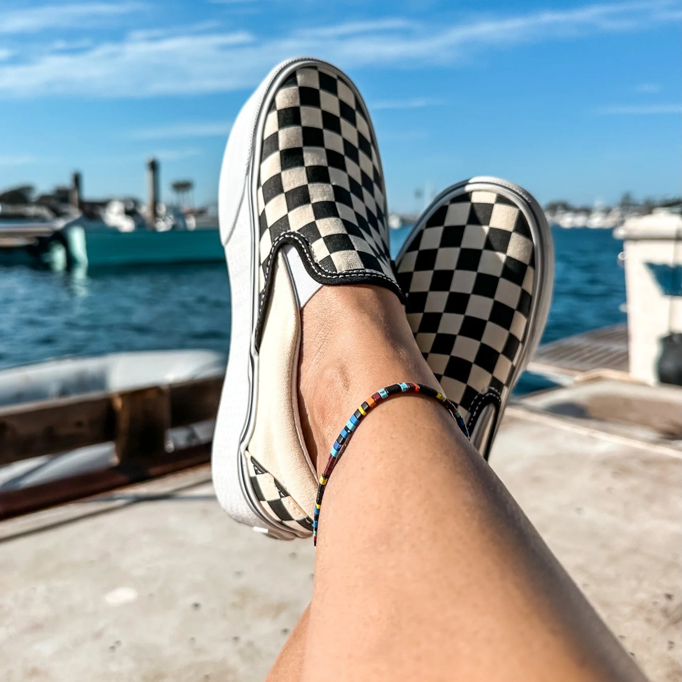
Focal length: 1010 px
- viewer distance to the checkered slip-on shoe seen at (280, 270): 48.2 cm.
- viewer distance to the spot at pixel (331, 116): 55.2 cm.
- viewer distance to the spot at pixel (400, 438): 34.0 cm.
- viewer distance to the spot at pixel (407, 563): 31.3 cm.
